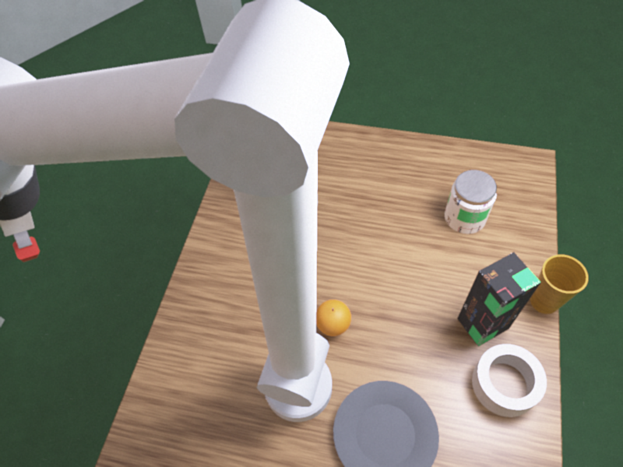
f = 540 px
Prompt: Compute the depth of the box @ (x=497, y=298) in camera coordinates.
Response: 83.8 cm

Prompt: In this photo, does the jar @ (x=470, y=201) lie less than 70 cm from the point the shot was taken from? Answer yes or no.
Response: No

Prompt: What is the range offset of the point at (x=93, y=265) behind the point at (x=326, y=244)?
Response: 86.5 cm

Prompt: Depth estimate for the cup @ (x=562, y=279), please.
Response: 98.7 cm

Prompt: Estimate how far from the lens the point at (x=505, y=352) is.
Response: 92.4 cm

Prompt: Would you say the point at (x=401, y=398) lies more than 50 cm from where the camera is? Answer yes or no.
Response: Yes

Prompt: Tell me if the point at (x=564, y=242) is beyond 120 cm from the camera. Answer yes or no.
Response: Yes

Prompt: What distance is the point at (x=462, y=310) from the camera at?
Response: 97.6 cm

